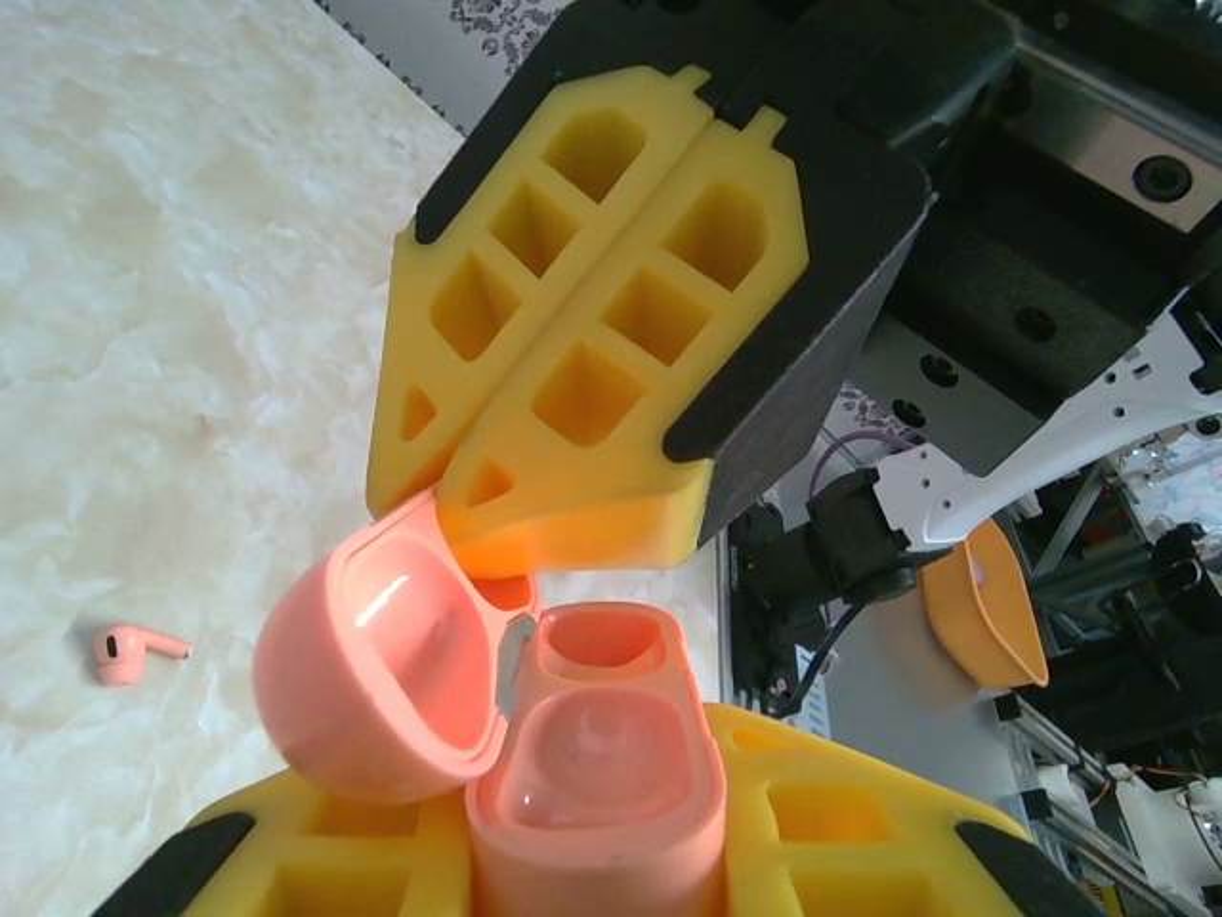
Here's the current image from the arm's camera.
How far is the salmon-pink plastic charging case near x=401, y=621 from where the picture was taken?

68mm.

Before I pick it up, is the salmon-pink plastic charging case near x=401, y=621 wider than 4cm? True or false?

False.

